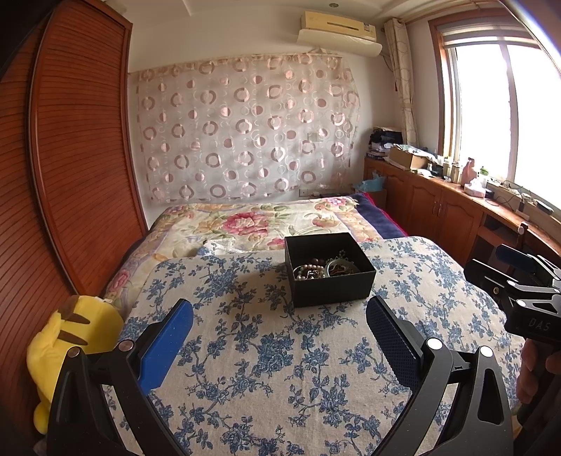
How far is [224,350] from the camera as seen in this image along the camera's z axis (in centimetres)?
25.3

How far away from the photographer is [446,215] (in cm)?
118.4

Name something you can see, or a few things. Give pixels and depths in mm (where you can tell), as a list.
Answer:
- blue-flowered cloth [266, 368]: 231 mm
- black open box [333, 286]: 304 mm
- cluttered wooden counter [473, 200]
- wooden wardrobe [70, 158]
- floral quilt [259, 220]: 1281 mm
- yellow plush toy [70, 344]

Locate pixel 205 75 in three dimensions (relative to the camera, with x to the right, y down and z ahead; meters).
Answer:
(-0.713, -1.558, 1.532)

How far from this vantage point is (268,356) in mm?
247

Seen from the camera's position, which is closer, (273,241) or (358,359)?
(358,359)

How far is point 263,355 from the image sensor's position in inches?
9.74

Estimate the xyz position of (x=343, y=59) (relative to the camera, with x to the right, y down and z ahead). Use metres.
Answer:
(0.653, -1.862, 1.596)

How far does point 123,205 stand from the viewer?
96.2cm

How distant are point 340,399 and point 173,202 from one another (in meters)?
2.306

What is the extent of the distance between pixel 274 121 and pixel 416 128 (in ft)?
4.836

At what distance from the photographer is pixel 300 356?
24.4cm

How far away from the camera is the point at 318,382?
21.0 centimetres

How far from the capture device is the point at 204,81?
5.118 ft

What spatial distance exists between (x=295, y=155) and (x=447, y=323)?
2.066 meters

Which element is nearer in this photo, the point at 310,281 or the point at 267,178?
the point at 310,281

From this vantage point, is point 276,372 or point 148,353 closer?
point 148,353

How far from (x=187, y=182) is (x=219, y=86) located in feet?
3.351
